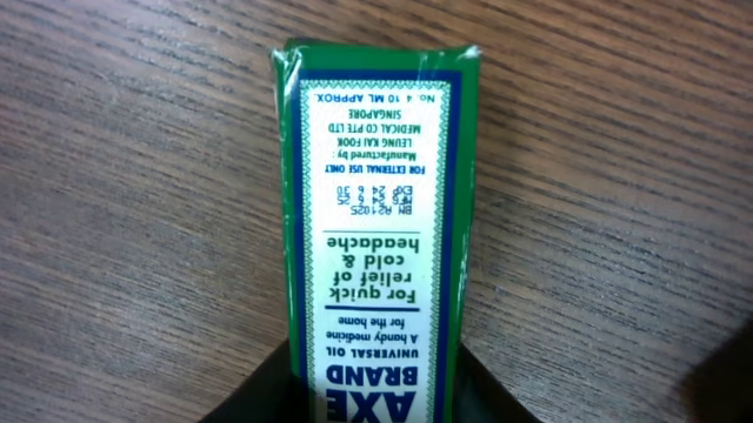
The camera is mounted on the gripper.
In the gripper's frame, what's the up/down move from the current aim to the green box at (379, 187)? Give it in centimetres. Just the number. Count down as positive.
-4.9

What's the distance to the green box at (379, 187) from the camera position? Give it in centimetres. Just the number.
6.1

